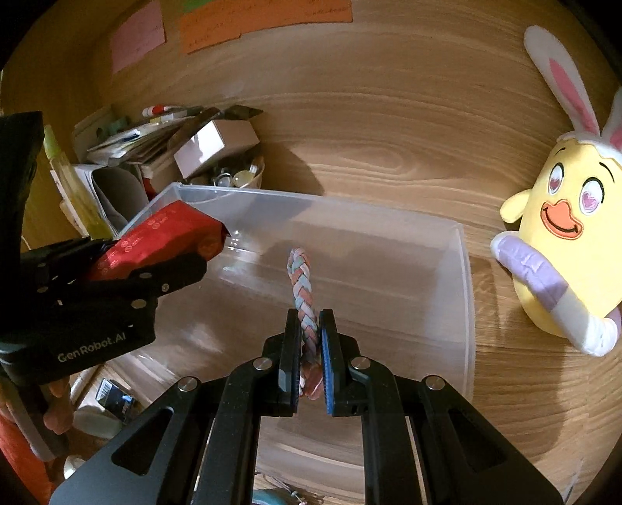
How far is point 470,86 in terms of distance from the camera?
13.9 cm

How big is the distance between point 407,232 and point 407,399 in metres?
0.118

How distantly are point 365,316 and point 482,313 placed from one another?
111 mm

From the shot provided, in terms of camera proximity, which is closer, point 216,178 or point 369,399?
point 369,399

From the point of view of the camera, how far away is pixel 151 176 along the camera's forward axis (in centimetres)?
21.7

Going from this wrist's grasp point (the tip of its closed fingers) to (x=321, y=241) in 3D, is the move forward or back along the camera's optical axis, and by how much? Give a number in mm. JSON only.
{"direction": "forward", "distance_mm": 61}

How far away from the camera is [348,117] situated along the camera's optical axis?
0.698 feet

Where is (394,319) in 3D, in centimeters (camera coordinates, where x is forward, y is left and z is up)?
(17.1, -6.7, -4.8)

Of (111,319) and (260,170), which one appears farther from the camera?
(260,170)

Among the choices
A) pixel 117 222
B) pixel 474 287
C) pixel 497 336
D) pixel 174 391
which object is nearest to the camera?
pixel 174 391

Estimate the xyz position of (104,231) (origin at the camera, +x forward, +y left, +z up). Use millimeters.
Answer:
(254, 293, 38)

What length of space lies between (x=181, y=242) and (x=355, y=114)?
0.200m

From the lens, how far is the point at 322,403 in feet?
0.454

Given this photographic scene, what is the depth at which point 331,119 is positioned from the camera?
0.222 m

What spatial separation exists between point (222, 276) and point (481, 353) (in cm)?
24.2

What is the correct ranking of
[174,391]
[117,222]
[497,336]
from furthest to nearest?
[117,222], [497,336], [174,391]

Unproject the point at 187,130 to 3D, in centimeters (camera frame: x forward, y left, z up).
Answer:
(19.8, 12.2, 13.0)

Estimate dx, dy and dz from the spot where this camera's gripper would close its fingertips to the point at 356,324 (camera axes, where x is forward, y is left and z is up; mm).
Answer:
(42, -36, -13)

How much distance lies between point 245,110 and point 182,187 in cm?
10.8

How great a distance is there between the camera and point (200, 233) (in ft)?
0.477

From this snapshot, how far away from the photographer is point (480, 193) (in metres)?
0.211

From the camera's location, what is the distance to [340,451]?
11.4 cm

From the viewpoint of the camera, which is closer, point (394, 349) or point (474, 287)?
point (394, 349)

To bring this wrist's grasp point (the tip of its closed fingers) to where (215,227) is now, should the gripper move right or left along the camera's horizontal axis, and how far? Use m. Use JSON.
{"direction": "left", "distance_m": 0.062}

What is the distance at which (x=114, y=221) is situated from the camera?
205mm

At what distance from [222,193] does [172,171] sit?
112mm

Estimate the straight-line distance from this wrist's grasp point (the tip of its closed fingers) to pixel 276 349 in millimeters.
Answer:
42
